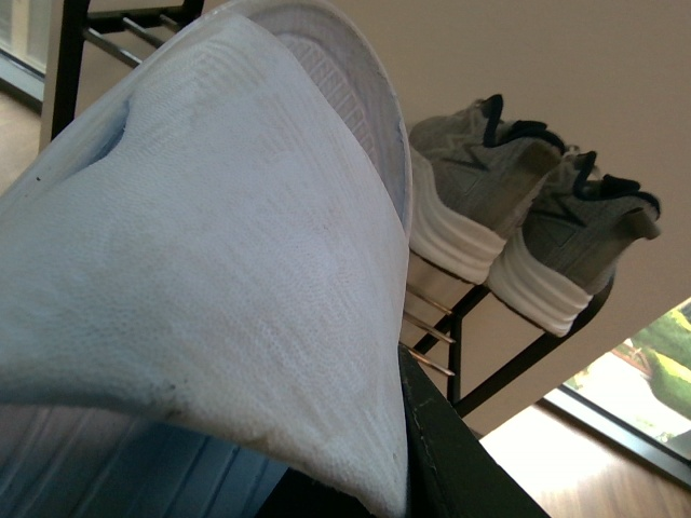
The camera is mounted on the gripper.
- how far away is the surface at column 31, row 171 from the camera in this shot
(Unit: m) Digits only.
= 0.079
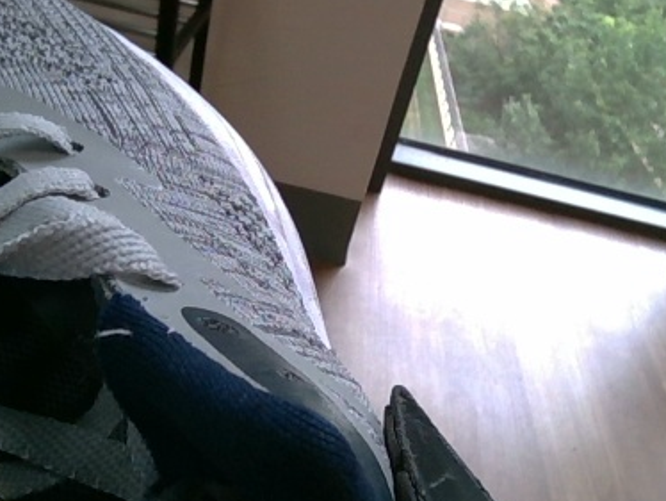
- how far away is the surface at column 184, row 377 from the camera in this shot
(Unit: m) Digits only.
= 0.073
